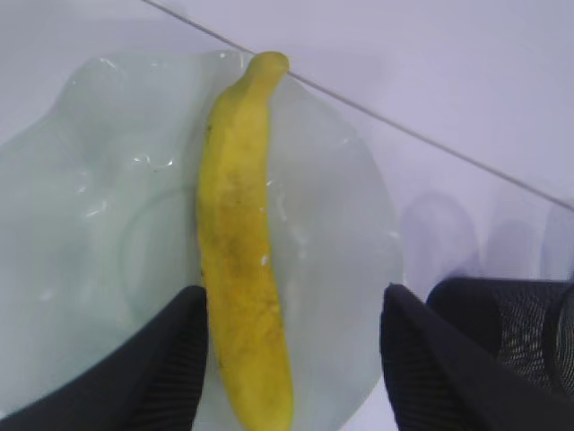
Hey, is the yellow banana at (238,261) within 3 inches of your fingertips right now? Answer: no
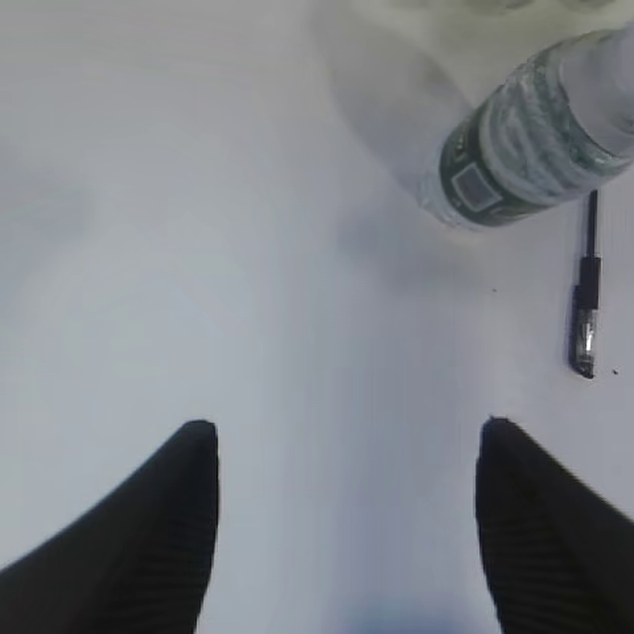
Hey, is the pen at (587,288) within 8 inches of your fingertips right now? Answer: no
